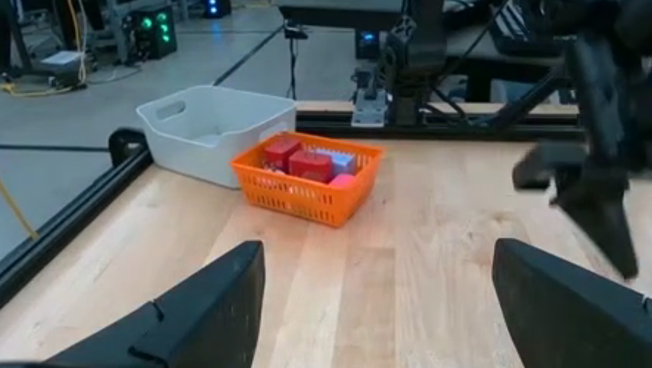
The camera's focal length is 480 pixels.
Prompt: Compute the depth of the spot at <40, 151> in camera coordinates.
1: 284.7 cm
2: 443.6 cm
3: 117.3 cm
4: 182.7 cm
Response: 1

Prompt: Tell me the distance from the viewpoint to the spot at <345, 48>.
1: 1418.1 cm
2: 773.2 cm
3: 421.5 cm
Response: 3

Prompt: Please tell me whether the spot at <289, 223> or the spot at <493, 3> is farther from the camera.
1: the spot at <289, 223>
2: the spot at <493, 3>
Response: 2

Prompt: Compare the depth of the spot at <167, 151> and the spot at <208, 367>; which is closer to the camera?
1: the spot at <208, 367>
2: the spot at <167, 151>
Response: 1

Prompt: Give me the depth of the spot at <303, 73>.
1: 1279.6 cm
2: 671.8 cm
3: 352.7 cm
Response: 3

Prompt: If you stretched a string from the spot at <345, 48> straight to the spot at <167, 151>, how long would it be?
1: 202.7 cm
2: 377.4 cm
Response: 2

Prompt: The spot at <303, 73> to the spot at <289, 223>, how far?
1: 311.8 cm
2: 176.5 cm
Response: 1

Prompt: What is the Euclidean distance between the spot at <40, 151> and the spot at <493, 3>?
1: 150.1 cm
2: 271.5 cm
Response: 2

